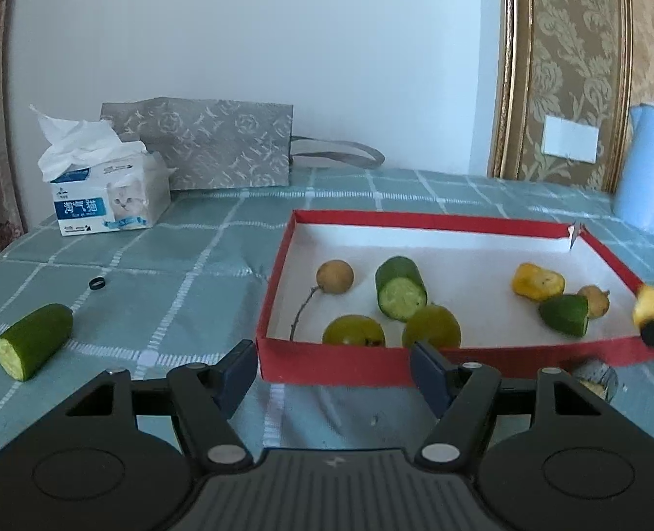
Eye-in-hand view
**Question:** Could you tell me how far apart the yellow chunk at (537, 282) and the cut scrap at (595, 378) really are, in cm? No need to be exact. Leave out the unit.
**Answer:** 12

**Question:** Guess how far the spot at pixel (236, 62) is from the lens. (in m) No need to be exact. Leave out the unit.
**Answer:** 0.68

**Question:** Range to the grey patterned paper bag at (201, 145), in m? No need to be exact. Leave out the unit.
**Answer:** 0.46

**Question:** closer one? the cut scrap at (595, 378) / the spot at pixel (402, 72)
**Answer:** cut scrap at (595, 378)

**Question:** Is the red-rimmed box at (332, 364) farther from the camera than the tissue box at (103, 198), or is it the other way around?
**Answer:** tissue box

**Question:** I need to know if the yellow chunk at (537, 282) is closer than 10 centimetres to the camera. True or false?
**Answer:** false

